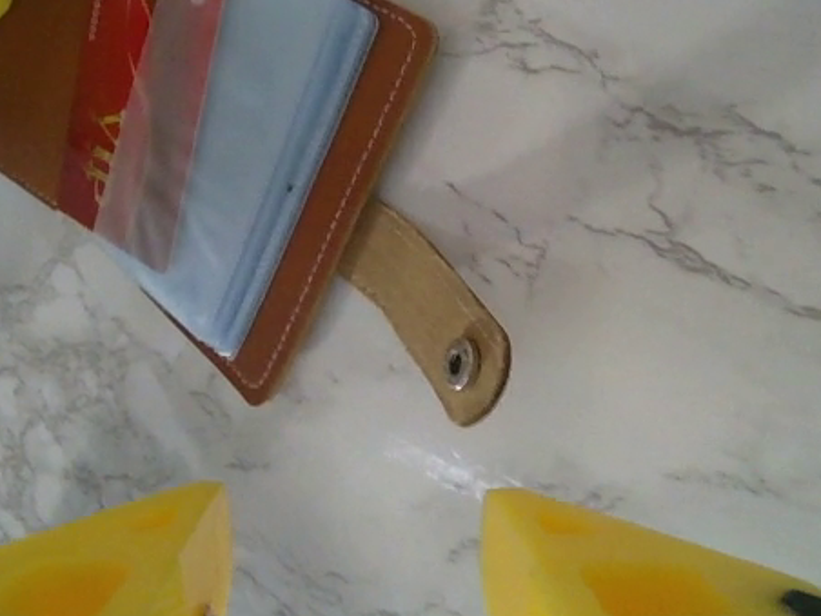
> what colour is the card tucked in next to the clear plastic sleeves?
red
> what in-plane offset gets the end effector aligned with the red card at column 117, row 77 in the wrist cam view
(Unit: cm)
left: 6.7 / up: 3.2
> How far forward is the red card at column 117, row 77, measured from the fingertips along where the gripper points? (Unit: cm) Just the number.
12.9
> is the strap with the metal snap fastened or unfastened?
unfastened
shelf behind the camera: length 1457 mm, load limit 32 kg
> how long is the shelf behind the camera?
the shelf behind the camera is 1457 mm long.
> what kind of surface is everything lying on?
a white marble-look surface with grey veins
